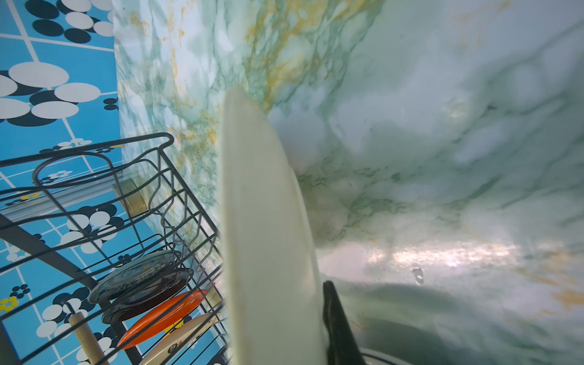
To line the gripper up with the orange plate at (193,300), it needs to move twenty-three centimetres to the left.
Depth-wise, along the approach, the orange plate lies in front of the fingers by twenty centimetres.
